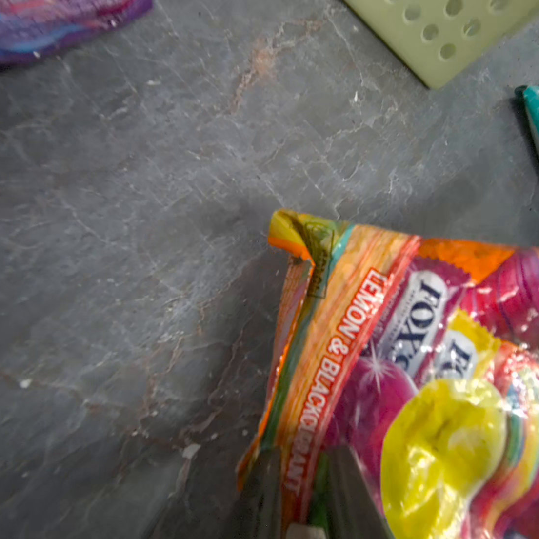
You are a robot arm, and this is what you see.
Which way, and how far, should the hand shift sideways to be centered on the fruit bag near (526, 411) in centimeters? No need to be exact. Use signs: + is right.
6
